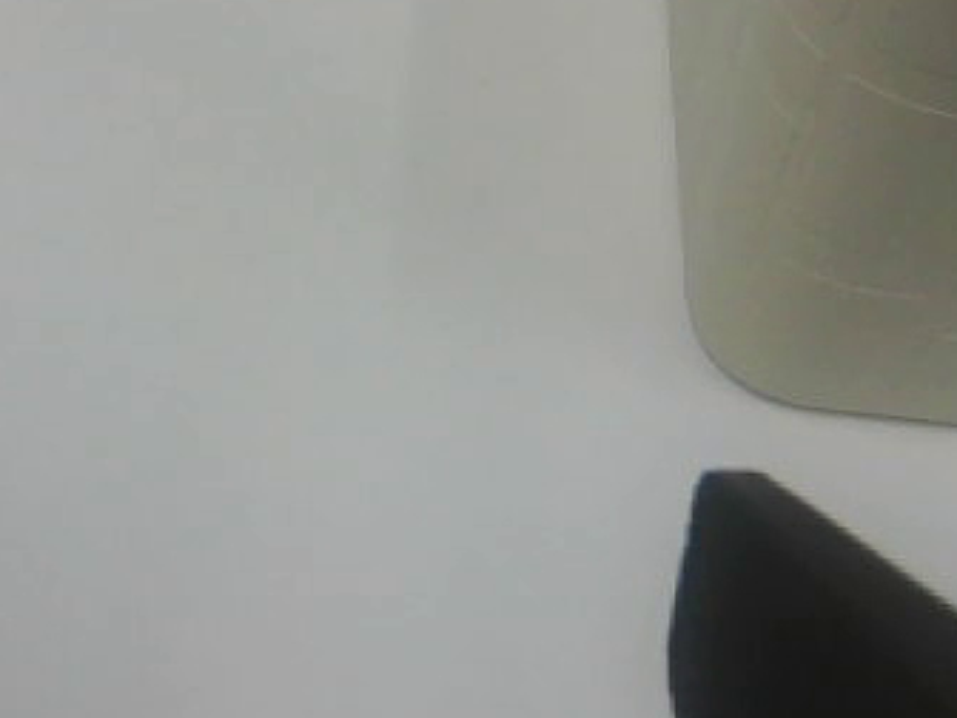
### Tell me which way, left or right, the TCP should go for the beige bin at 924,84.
right

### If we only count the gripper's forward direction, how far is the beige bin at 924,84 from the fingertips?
approx. 17.5 cm

